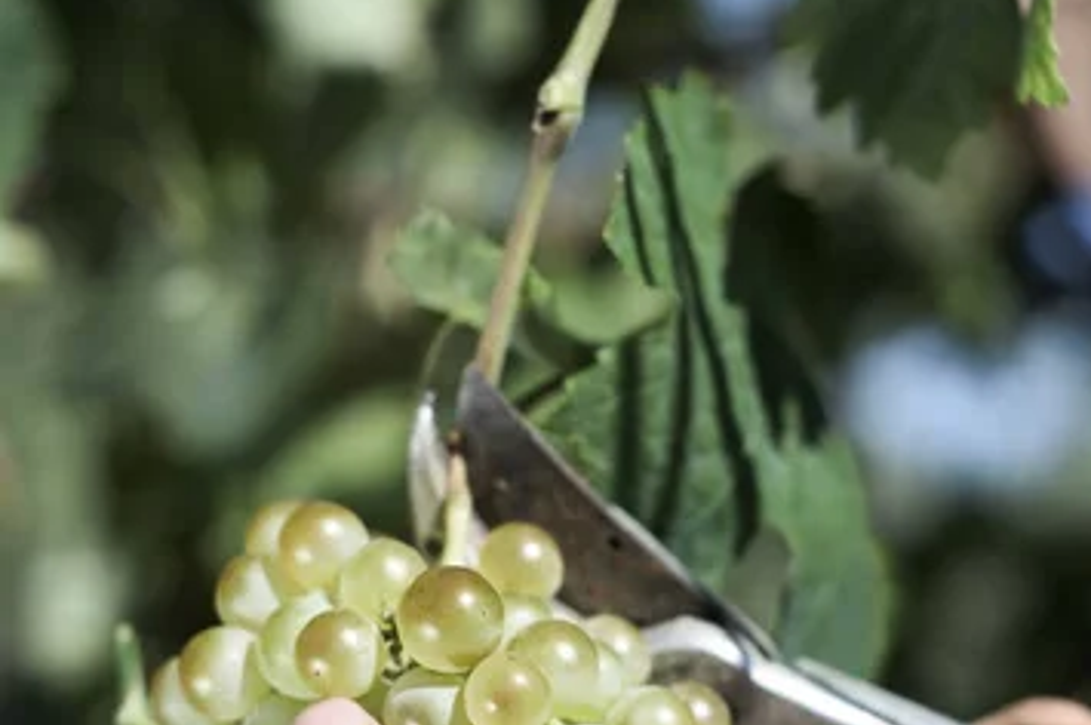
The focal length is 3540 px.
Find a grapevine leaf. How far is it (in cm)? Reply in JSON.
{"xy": [720, 410], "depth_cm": 59.3}
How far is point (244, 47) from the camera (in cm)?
84.5
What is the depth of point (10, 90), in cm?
71.6
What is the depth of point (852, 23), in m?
0.594
